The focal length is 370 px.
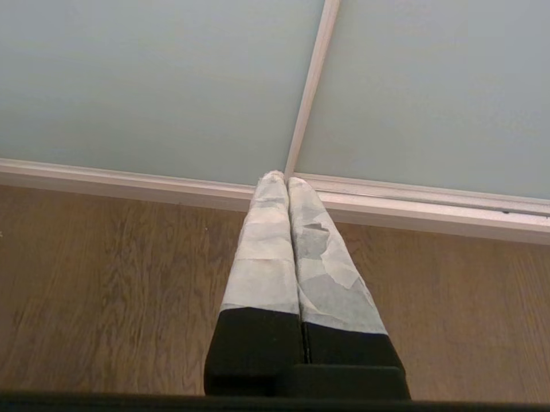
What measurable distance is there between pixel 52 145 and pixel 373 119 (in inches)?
21.07

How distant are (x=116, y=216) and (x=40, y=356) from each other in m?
0.278

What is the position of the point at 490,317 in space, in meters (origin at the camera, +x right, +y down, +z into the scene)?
(0.408, 0.212, 0.726)

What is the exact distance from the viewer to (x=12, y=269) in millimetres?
650

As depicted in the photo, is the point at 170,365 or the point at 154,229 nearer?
the point at 170,365

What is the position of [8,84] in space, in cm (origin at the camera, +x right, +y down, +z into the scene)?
(-37.3, -17.0, 48.6)

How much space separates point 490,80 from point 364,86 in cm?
14.8

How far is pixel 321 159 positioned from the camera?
59.7 cm

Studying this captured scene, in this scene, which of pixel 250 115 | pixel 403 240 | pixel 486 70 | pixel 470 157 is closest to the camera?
pixel 486 70

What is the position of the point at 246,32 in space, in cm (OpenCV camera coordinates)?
(-3.2, -18.9, 39.8)

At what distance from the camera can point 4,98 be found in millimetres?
512

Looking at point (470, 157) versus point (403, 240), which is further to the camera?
point (403, 240)

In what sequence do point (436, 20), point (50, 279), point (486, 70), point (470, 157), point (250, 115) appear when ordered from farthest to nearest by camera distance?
1. point (50, 279)
2. point (470, 157)
3. point (250, 115)
4. point (486, 70)
5. point (436, 20)

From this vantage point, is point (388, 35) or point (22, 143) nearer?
point (388, 35)

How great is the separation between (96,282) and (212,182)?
0.933 ft

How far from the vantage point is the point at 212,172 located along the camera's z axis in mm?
665

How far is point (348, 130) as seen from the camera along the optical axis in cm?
53.4

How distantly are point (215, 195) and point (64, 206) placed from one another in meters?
0.309

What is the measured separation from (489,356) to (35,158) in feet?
3.007

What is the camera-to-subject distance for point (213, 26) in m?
0.396

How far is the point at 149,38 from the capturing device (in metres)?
0.413

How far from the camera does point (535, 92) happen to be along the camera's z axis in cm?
47.8

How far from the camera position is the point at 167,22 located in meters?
0.395
